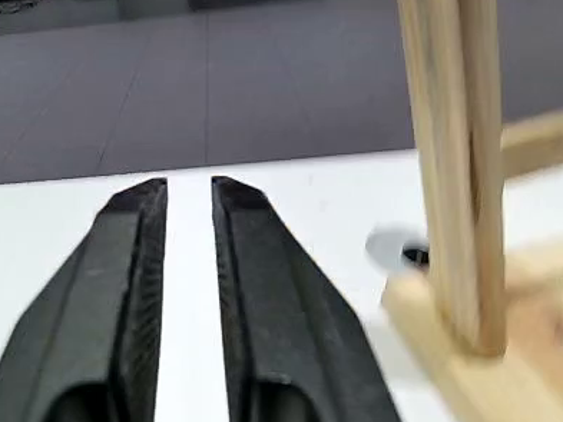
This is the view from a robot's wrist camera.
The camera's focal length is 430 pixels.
Between the spot at pixel <419, 308> and the spot at pixel <519, 381>, which is further from where the shot was taken? Tell me briefly.
=> Probably the spot at pixel <419, 308>.
depth from camera for the spot at pixel <499, 308>
Measure in inches. Answer in a sentence.
=> Its depth is about 10.0 inches.
How far is the spot at pixel <499, 308> away from the spot at pixel <456, 365> in inches? Tell me briefly.
=> About 1.9 inches.
What is the direct line distance between the spot at pixel <500, 362> and the spot at pixel <113, 266> in inches? Tell me briefly.
=> Roughly 10.7 inches in a straight line.
What depth does the camera see the spot at pixel <500, 362> at in inches? Tell me briefly.
=> About 10.9 inches from the camera.
